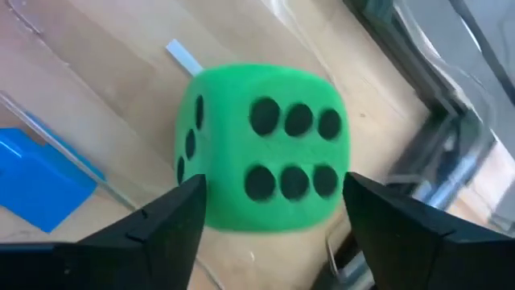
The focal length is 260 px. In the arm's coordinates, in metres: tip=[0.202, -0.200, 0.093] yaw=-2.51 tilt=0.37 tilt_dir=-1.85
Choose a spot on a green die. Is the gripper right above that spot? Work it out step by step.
Green die: pixel (261, 145)
Spot straight below the gripper: (273, 182)
Error right in the picture ≈ -0.005 m
Error up in the picture ≈ 0.017 m
Picture right, in the arm's axes = (cos(yaw), sin(yaw)) = (cos(-2.51), sin(-2.51)) = (-0.807, -0.590)
Picture up, in the arm's axes = (-sin(yaw), cos(yaw)) = (0.590, -0.807)
Move = error right × picture right + error up × picture up = -0.005 × (-0.807, -0.590) + 0.017 × (0.590, -0.807) = (0.014, -0.011) m
New position = tip + move = (0.202, -0.200) + (0.014, -0.011) = (0.216, -0.211) m
Distance to move = √(0.014² + (-0.011)²) = 0.018 m
Lined up (within 0.02 m)? 0.018 < 0.02, so yes
